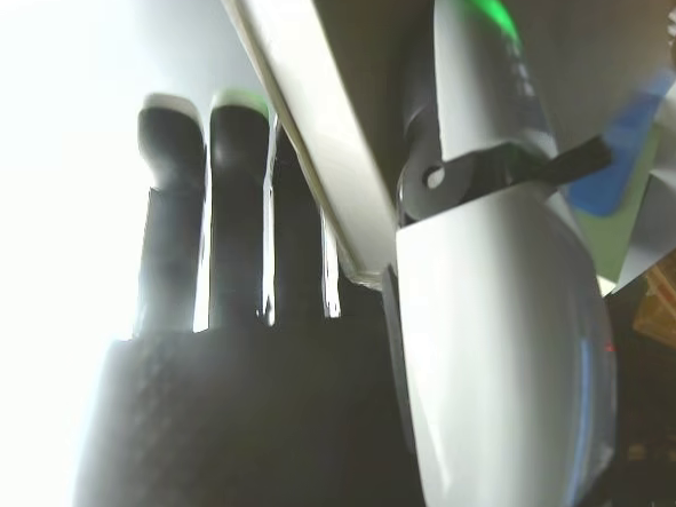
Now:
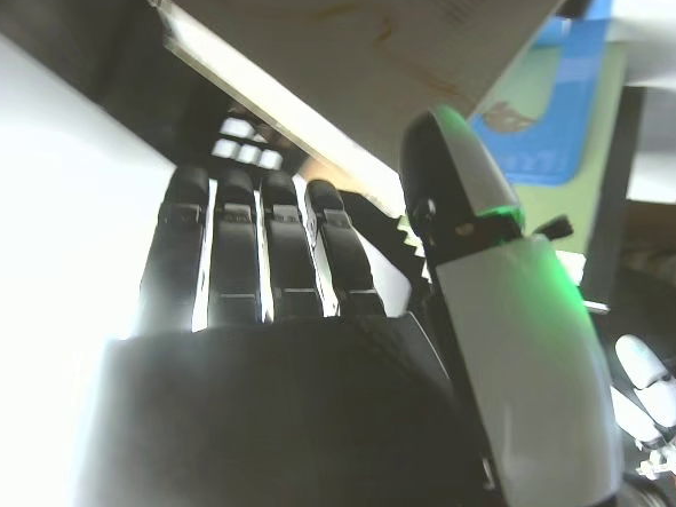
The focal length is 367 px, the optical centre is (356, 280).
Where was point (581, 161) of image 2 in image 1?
[616, 206]
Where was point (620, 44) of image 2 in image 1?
[659, 128]
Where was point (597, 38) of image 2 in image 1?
[646, 109]
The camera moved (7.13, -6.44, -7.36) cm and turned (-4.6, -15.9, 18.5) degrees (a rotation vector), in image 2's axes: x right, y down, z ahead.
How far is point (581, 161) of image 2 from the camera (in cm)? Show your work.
Same point in image 1: (616, 206)
Lens distortion: too large to triangulate
Depth by eye ≈ 30.2 cm
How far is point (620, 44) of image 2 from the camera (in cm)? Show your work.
Same point in image 1: (659, 128)
Lens distortion: too large to triangulate
Depth by eye ≈ 32.5 cm
